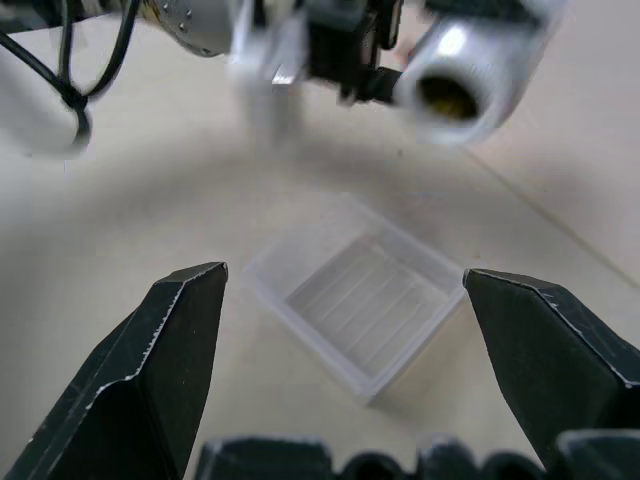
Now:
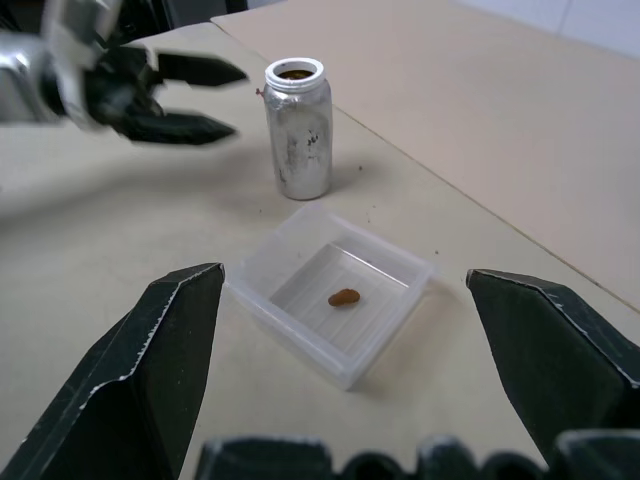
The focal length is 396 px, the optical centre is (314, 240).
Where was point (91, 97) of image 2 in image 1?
moved
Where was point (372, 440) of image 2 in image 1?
hidden
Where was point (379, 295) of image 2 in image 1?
[409, 300]
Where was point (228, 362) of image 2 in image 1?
[243, 362]
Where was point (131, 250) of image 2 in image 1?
[152, 232]
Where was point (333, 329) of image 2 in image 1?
[356, 335]
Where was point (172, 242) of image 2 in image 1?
[193, 226]
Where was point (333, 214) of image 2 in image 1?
[365, 205]
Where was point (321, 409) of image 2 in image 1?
[337, 423]
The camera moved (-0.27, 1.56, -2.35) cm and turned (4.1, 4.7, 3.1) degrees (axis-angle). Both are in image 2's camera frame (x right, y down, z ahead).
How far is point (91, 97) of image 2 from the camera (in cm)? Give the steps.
Same point in image 1: it moved, so can't triangulate
Depth ≈ 28.0 cm
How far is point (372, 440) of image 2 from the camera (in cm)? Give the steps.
Same point in image 1: hidden, so can't triangulate
Depth ≈ 21.7 cm
